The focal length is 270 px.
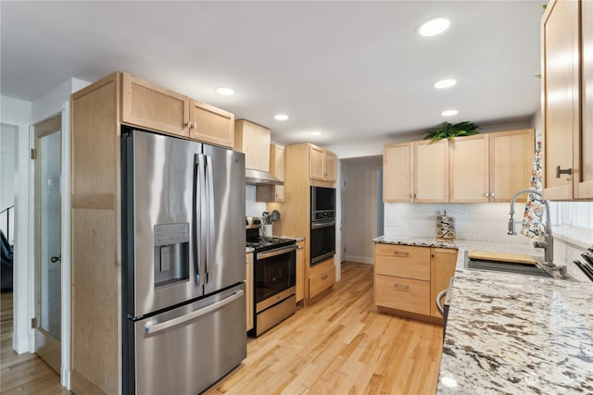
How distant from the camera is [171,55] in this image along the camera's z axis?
176cm

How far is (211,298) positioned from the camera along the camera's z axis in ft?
6.58

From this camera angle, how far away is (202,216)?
1.89 meters

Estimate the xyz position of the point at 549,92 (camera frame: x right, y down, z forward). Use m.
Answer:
(0.96, -0.40, 1.04)

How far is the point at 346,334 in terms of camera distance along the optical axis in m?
2.85

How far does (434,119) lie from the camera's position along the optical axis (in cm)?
315

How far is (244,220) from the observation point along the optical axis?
2322mm

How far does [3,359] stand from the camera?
2365 millimetres

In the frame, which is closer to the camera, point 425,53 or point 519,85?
point 425,53

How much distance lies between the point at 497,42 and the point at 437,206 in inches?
97.1

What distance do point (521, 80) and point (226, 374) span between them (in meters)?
3.24

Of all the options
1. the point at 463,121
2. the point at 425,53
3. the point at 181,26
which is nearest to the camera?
the point at 181,26

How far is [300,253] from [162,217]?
6.93ft

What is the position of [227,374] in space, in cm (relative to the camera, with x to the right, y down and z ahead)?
(-54, 139, 215)

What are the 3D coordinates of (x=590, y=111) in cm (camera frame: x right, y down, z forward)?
(77, -23, 71)

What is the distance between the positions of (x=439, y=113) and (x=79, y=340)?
3746mm

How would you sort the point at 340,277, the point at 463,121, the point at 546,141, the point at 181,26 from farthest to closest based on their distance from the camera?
1. the point at 340,277
2. the point at 463,121
3. the point at 181,26
4. the point at 546,141

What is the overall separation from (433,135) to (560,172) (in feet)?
9.38

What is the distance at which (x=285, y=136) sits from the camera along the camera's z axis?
3.97 meters

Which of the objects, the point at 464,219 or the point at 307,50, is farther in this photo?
the point at 464,219

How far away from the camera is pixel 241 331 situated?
89.4 inches

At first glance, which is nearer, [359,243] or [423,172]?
[423,172]

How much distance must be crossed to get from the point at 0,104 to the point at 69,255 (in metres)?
1.51
